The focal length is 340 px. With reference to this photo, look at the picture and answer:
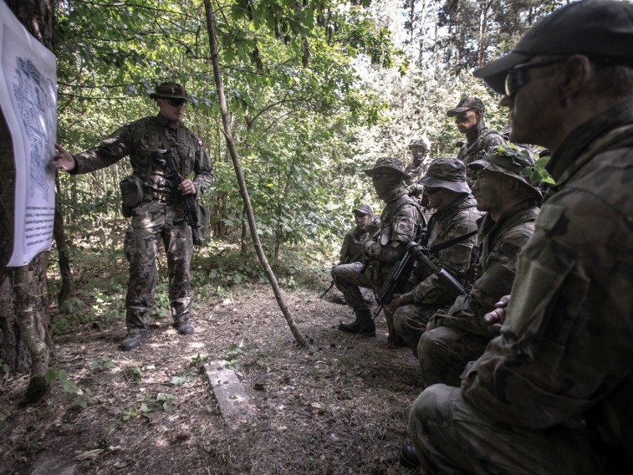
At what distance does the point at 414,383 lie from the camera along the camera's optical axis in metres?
3.07

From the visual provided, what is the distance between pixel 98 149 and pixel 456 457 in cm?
365

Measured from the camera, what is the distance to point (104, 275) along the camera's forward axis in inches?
227

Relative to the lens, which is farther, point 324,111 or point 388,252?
point 324,111

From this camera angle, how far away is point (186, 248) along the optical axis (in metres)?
3.92

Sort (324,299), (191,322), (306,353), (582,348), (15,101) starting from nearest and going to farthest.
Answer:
(582,348) → (15,101) → (306,353) → (191,322) → (324,299)

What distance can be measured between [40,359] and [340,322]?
3.24m

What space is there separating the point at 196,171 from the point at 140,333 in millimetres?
1888

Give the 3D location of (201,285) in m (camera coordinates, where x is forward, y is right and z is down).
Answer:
(5.55, -1.88, 0.78)

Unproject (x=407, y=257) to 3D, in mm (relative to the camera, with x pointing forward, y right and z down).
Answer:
(3590, 954, 206)

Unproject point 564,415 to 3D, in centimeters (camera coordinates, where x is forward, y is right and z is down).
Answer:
(109, 78, 56)

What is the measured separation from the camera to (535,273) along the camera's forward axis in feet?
3.56

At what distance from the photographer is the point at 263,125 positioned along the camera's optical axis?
7.89m

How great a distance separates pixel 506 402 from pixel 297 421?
1664mm

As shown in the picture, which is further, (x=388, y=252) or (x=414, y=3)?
(x=414, y=3)

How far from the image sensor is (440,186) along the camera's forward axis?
3382mm

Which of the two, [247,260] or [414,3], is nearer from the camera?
[247,260]

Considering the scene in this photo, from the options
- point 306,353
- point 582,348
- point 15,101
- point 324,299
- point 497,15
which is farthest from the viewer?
point 497,15

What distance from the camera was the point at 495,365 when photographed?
3.97 ft

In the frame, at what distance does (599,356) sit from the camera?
992 millimetres

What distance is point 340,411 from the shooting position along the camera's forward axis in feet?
8.51

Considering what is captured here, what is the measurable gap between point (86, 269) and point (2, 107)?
18.2 ft

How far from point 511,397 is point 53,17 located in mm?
3332
